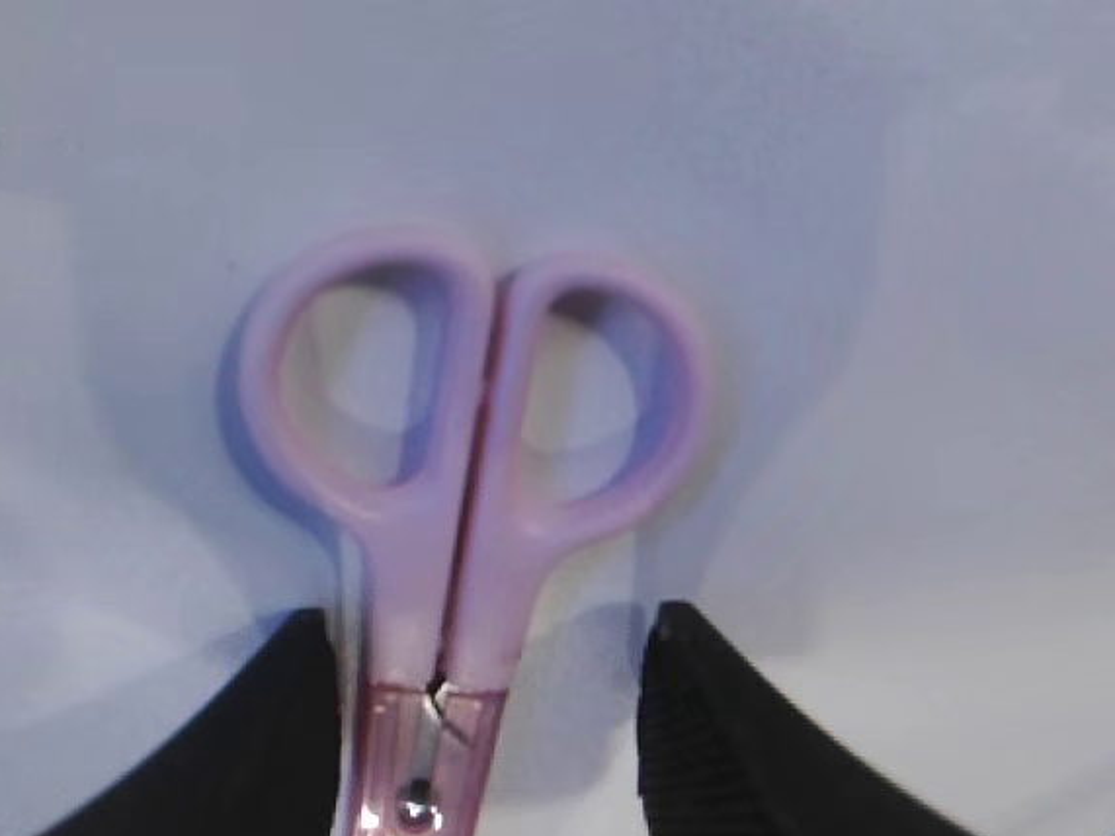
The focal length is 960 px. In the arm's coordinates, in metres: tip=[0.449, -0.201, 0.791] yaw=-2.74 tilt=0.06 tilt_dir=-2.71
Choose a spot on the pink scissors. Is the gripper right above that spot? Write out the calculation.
Pink scissors: pixel (461, 545)
Spot straight below the gripper: (484, 633)
Error right in the picture ≈ -0.003 m
Error up in the picture ≈ 0.014 m
Picture right, in the arm's axes = (cos(yaw), sin(yaw)) = (cos(-2.74), sin(-2.74)) = (-0.920, -0.391)
Picture up, in the arm's axes = (-sin(yaw), cos(yaw)) = (0.391, -0.920)
Move = error right × picture right + error up × picture up = -0.003 × (-0.920, -0.391) + 0.014 × (0.391, -0.920) = (0.008, -0.012) m
Goal = tip + move = (0.449, -0.201) + (0.008, -0.012) = (0.457, -0.213) m
Distance to move = √(0.008² + (-0.012)²) = 0.014 m
Lined up (within 0.02 m)? 0.014 < 0.02, so yes
